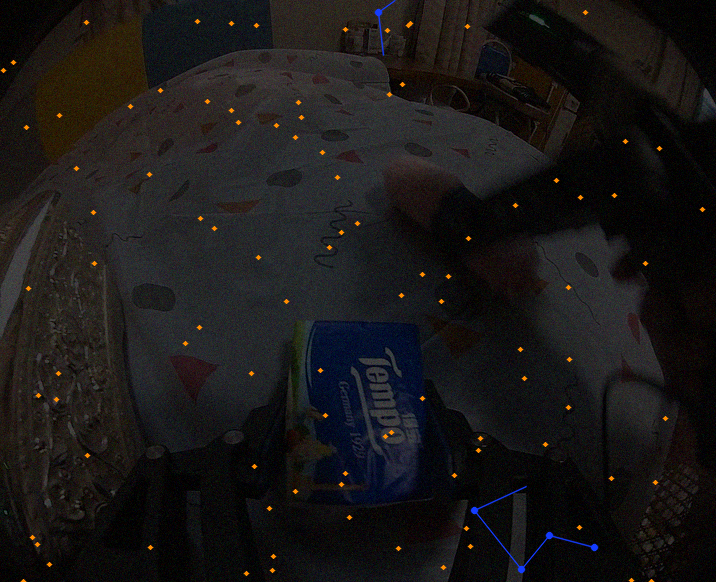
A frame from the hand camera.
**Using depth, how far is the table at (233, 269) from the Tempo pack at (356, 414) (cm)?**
11.9 cm or so.

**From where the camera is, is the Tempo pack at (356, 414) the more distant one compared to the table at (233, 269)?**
No.

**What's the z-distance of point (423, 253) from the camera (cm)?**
17.6 cm.

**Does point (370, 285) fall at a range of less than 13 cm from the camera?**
No.

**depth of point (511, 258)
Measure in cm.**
It's 13.8 cm away.

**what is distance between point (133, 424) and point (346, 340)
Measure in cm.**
Somewhere around 11.2 cm.

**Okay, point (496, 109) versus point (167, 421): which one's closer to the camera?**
Point (167, 421) sits closer.

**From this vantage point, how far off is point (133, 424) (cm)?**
Somewhere near 9.1 cm.

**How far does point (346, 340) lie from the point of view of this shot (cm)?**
Roughly 10.8 cm.

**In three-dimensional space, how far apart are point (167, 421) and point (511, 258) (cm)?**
I get 20.3 cm.

